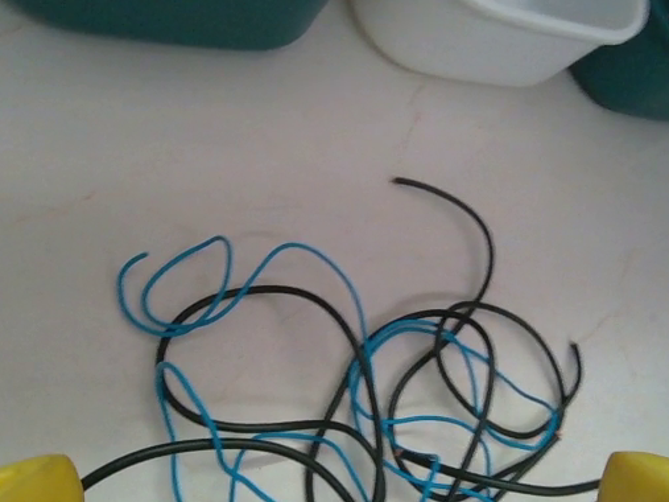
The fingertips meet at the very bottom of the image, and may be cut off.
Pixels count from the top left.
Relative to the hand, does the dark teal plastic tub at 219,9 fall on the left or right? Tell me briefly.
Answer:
Left!
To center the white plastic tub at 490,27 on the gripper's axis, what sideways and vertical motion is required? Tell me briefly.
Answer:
Just 2.8 in to the right and 3.0 in up.
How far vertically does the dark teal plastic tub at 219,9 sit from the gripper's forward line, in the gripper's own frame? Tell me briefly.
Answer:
3.2 in up.
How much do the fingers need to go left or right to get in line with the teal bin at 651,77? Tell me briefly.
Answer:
Something like 7.5 in to the right.
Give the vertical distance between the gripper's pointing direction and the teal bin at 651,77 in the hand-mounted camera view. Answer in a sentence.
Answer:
Offset is 2.0 in up.
